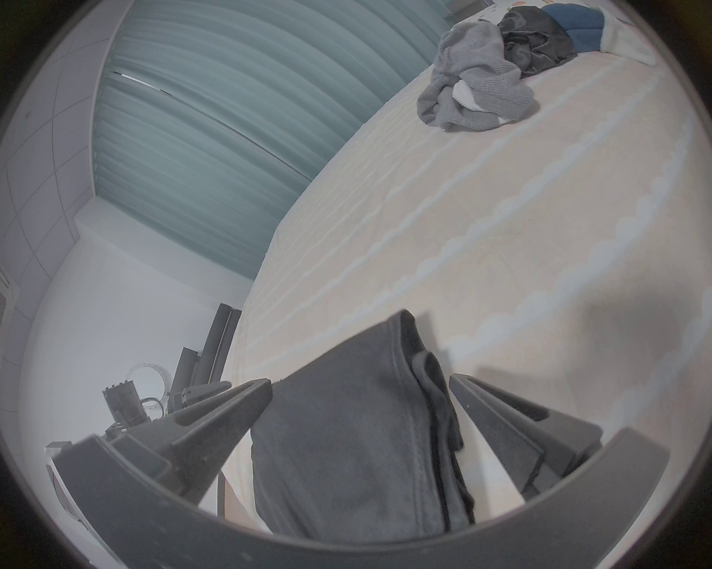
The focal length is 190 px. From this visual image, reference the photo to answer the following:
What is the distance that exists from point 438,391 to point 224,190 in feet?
6.540

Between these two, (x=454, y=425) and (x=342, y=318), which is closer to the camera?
(x=454, y=425)

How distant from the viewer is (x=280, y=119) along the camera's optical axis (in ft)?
3.310

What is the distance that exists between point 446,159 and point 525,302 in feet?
0.666

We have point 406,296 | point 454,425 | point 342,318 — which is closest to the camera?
point 454,425

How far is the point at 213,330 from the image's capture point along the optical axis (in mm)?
1847

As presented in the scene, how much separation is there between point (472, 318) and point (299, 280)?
0.355 metres

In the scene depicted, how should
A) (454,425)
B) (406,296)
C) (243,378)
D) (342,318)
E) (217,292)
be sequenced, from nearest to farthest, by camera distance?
1. (454,425)
2. (406,296)
3. (342,318)
4. (243,378)
5. (217,292)

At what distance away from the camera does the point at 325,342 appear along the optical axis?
235mm

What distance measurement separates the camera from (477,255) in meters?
0.131

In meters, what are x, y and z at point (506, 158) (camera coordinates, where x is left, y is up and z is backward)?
(-0.146, 0.123, -0.136)

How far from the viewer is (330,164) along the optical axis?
894 mm

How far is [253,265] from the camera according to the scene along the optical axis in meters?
2.202

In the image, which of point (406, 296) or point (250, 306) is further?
point (250, 306)

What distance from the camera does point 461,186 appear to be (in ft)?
0.555

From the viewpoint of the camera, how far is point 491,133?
158 mm

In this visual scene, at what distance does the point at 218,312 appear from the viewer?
196.8 cm

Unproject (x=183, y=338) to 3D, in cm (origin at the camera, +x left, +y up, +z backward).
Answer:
(209.6, -65.2, -179.9)

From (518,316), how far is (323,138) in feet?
4.994

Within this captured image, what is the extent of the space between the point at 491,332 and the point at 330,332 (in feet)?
0.586

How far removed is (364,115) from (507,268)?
4.739ft

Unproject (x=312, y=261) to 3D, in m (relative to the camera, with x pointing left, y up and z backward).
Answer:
(0.092, 0.049, -0.397)

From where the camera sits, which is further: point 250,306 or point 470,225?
point 250,306
